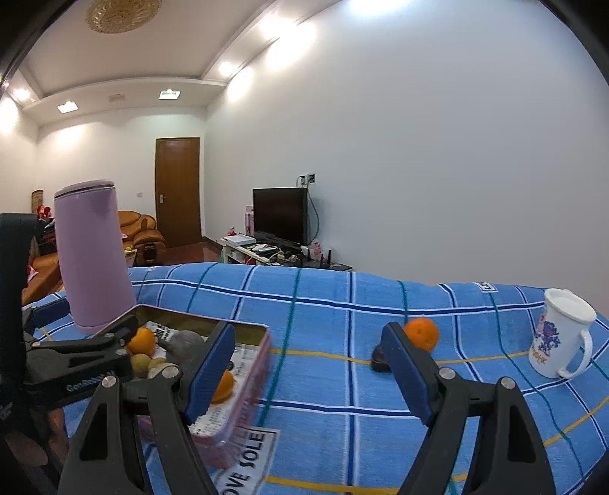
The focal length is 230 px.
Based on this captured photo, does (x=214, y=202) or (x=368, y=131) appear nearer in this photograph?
(x=368, y=131)

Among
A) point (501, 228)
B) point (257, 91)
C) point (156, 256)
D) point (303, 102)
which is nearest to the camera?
point (501, 228)

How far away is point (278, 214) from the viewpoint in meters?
1.96

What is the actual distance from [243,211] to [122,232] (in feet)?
6.48

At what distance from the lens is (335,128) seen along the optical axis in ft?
4.93

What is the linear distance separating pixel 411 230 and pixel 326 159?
2.773 feet

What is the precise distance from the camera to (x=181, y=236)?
391.2 cm

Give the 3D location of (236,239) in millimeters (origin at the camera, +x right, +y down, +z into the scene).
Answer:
(-711, -229, 2254)

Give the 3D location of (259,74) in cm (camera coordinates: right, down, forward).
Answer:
(-57.5, -224.9, 208.2)

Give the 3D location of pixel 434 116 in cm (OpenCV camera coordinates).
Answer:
(69.6, -80.2, 96.1)

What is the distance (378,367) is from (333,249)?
152.2 cm

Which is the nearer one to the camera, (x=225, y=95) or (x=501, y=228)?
(x=501, y=228)

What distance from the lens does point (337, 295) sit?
0.32 metres

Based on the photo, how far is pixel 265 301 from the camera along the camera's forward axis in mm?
323

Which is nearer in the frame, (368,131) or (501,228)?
(501,228)

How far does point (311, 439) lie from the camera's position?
5.91 inches

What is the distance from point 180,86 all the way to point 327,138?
2996 millimetres

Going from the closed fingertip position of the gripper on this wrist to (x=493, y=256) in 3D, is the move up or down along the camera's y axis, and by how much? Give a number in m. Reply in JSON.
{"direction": "up", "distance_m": 0.067}

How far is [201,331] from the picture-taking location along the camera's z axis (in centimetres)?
26.4

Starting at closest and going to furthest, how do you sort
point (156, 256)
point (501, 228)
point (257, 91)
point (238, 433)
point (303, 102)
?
1. point (238, 433)
2. point (501, 228)
3. point (303, 102)
4. point (257, 91)
5. point (156, 256)

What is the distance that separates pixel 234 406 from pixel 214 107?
445.9cm

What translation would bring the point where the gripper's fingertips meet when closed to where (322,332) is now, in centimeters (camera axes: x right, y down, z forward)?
(1.8, 5.4, 16.3)

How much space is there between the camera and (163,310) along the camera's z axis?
0.26m

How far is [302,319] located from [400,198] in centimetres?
119.1

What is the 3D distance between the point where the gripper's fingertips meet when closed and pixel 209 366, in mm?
63

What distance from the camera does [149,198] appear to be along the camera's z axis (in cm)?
333.5

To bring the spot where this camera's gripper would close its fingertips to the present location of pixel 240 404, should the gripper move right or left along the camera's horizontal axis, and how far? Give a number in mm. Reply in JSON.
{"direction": "left", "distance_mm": 51}
